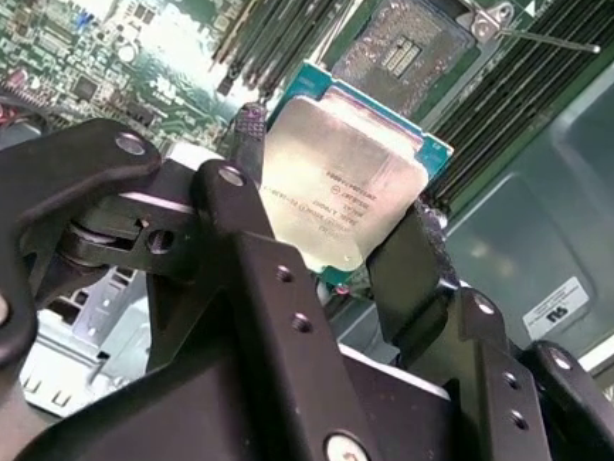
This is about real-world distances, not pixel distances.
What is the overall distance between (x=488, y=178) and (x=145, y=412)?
0.986 feet

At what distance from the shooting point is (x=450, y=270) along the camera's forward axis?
0.134m

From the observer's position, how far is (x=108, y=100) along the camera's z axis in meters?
0.311

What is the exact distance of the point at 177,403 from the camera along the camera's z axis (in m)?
0.066

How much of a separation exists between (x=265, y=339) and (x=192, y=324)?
24mm

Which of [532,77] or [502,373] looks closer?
[502,373]

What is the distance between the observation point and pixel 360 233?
15.2cm

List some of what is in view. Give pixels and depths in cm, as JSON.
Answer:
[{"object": "cpu", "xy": [343, 182], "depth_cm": 14.4}, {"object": "socket", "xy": [421, 33], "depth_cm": 28.7}]

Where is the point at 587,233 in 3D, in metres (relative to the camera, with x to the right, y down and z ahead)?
(0.124, 0.001, 0.252)

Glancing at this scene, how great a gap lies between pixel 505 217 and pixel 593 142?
0.057 m

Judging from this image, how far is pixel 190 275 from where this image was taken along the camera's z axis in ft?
0.355

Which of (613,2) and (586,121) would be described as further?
(586,121)

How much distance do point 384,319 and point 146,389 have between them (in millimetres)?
83

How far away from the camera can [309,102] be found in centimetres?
13.3

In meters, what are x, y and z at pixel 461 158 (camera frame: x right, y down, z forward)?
(0.088, -0.041, 0.324)

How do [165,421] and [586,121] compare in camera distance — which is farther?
[586,121]

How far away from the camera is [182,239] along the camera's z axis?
104 millimetres

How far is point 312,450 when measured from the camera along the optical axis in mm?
60
